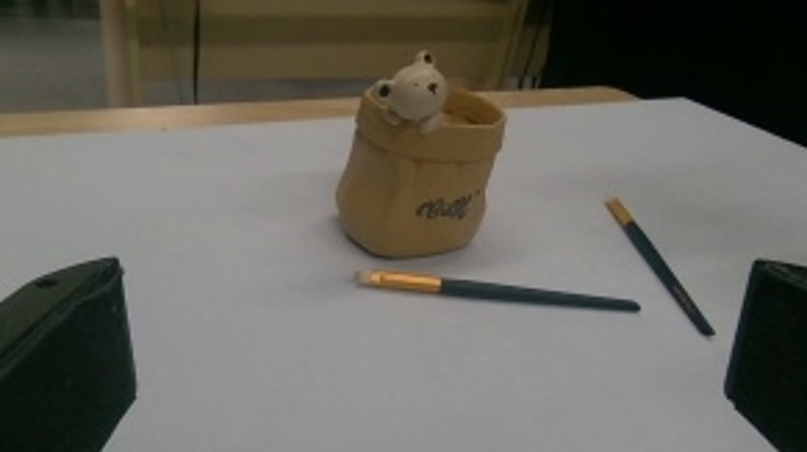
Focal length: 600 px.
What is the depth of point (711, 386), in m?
0.276
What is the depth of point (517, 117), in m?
0.564
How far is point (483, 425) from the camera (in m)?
0.238
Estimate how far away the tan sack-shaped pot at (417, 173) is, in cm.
31.8
